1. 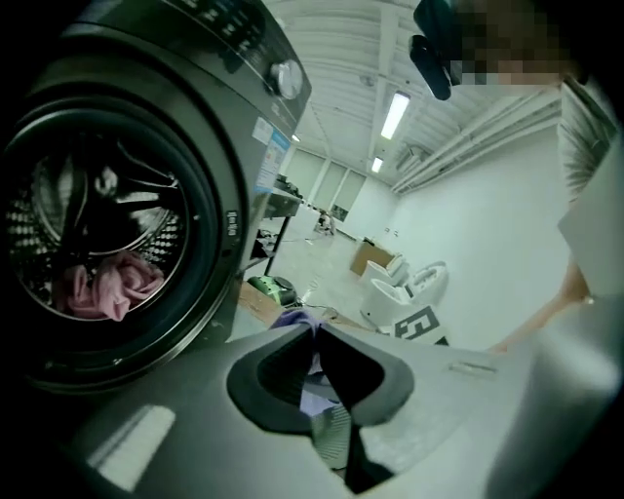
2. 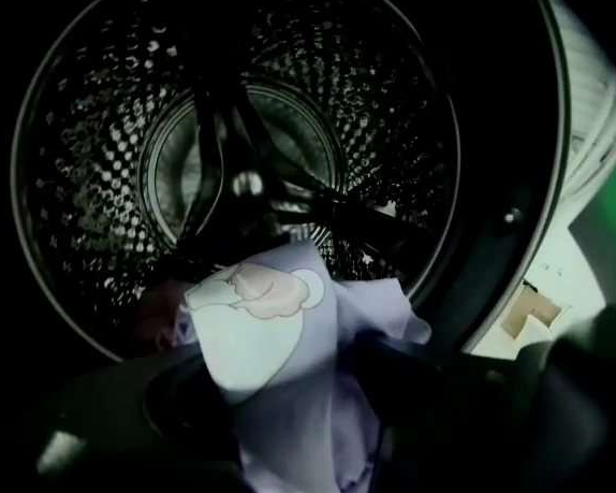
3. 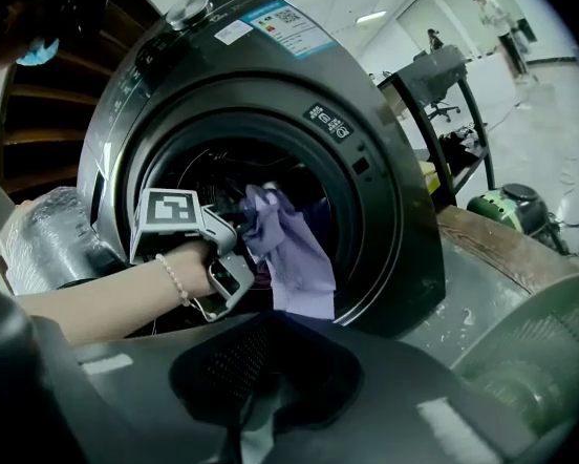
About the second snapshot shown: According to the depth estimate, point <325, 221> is 0.5 m from the camera.
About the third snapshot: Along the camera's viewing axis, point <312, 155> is 0.2 m out.
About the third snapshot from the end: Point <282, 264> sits 1.8 m from the camera.
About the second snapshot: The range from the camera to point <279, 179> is 0.4 m.
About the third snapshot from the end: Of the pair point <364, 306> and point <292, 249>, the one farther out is point <292, 249>.
